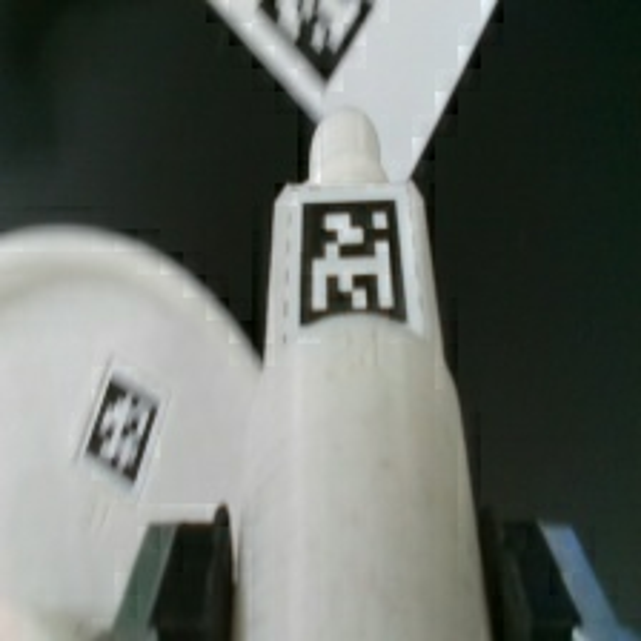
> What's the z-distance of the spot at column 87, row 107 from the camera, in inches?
about 8.3 inches
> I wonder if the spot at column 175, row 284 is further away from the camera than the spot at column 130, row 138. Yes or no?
no
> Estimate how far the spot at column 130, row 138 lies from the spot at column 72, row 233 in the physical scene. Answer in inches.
about 1.7 inches
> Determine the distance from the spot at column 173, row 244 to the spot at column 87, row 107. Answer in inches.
about 2.3 inches
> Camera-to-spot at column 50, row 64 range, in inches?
about 8.4 inches
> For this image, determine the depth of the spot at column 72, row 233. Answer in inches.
about 6.9 inches
